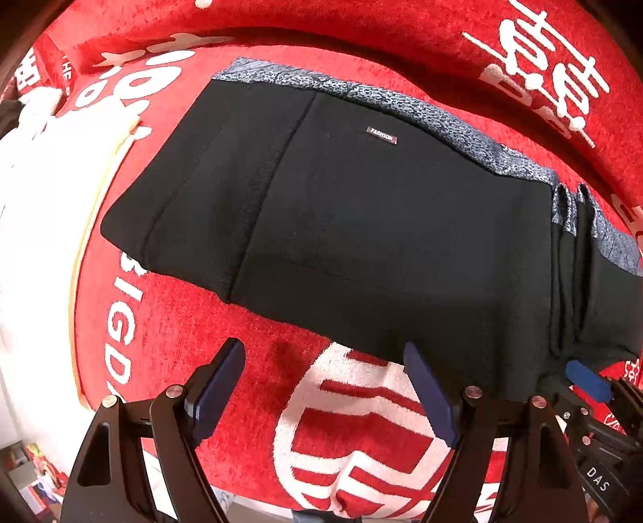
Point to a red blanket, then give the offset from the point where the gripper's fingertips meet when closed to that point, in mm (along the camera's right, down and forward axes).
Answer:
[169, 322], offset (-108, -1, 17)

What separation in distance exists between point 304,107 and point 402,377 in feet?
0.693

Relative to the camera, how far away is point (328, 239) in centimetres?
14.0

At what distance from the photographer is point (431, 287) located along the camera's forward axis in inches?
5.71

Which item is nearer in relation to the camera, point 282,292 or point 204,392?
point 204,392

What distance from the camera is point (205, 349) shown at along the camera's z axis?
149 mm

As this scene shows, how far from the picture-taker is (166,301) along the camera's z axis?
14.9 centimetres

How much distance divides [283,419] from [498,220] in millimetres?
217

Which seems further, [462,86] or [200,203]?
[462,86]

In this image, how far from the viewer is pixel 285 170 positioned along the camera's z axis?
0.138m

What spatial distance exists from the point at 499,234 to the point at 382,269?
4.06 inches

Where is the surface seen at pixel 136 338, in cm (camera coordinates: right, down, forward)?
(-14.2, 4.9, 14.5)

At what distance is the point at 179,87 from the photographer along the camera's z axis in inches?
6.99

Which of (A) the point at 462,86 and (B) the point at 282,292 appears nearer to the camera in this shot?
(B) the point at 282,292

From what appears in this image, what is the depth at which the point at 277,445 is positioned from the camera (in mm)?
148

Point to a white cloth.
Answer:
[40, 193]

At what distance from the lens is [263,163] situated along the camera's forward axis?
0.136m

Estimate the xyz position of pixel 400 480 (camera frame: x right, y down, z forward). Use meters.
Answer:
(0.066, 0.178, 0.152)

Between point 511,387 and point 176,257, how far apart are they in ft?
0.769
